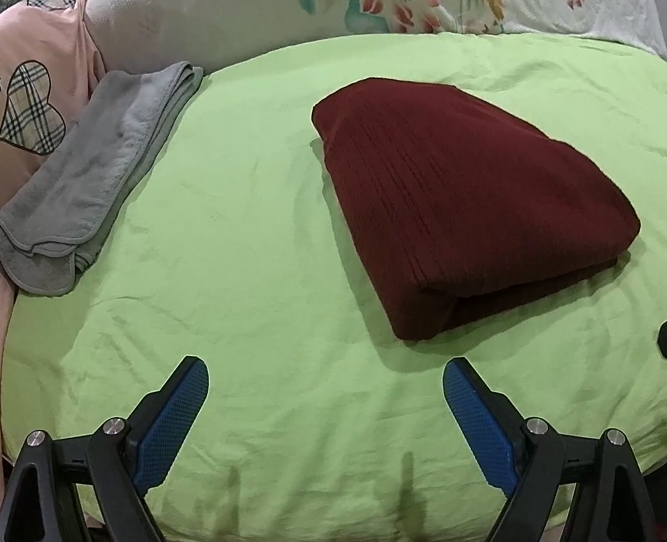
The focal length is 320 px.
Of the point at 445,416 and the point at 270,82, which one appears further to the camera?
the point at 270,82

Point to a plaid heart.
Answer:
[31, 107]

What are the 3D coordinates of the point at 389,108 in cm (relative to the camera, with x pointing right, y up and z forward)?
(4.7, 13.4, 23.3)

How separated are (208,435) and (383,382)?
121 millimetres

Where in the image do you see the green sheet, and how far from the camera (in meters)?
(239, 287), 0.244 meters

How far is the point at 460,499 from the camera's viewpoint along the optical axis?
0.443 ft

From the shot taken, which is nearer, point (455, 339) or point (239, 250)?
point (455, 339)

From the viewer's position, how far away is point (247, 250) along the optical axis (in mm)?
265

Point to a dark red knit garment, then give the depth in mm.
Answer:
(460, 215), 161 mm

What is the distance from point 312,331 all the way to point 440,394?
93 mm

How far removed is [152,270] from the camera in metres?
0.276

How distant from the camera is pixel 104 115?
44.7cm

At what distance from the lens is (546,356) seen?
16.6cm

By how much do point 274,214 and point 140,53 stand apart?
569 millimetres

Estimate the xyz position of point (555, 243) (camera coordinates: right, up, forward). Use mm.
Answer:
(135, 17, 157)

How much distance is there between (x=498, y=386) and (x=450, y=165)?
0.138m

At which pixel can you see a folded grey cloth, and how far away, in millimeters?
(90, 174), 362 millimeters

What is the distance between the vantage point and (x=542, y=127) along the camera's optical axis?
0.979 feet

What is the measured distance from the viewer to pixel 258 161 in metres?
0.342

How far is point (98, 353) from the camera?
22.6 centimetres

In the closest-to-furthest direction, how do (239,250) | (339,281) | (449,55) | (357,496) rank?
(357,496)
(339,281)
(239,250)
(449,55)
